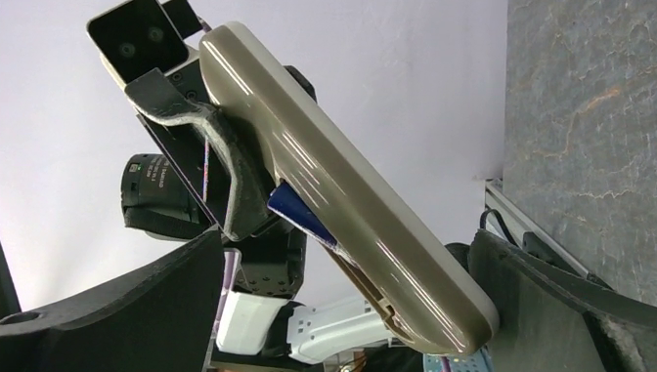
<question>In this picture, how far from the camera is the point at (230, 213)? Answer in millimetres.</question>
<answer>178 millimetres</answer>
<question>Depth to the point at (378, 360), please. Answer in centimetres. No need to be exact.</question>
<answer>157 centimetres</answer>
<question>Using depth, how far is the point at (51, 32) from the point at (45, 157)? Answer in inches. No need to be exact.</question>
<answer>9 inches</answer>
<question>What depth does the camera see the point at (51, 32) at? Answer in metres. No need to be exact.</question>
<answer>0.73 metres</answer>
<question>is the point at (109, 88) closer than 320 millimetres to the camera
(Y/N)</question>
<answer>N</answer>
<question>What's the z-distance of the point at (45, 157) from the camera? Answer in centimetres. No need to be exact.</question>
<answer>78 centimetres</answer>
